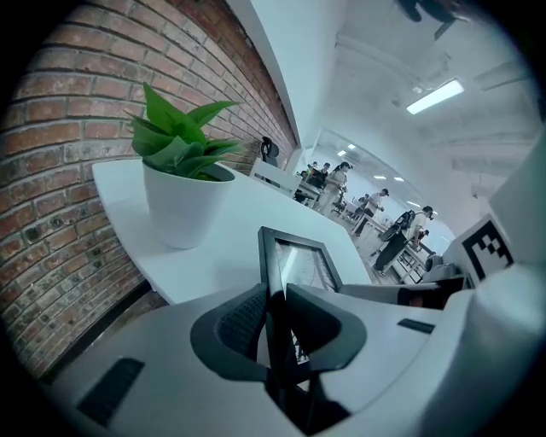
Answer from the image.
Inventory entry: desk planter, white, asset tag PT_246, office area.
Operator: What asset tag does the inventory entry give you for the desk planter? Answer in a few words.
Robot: PT_246
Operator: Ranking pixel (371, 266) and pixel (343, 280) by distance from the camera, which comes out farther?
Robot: pixel (371, 266)
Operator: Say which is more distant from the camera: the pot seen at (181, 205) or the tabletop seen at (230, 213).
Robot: the tabletop
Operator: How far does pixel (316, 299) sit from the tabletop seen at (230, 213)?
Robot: around 24.2 cm
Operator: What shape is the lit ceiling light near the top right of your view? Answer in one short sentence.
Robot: It is a long, thin rectangle.
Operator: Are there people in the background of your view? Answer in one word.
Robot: Yes
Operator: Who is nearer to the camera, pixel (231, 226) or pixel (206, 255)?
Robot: pixel (206, 255)
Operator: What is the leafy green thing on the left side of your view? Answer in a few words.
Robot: A potted plant
